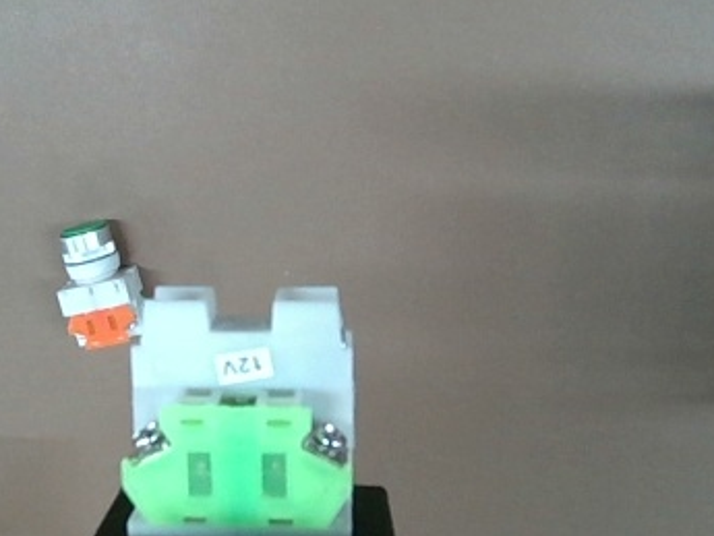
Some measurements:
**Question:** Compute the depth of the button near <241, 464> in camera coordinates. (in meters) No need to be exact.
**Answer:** approx. 0.13 m

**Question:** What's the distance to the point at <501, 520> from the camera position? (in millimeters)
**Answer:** approx. 475 mm

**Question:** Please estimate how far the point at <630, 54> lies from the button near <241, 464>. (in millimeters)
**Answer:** approx. 348 mm

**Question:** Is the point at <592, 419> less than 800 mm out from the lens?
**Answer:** yes

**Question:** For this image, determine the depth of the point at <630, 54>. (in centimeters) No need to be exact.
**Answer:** approx. 41 cm

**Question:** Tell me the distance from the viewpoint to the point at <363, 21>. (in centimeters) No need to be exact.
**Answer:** approx. 40 cm

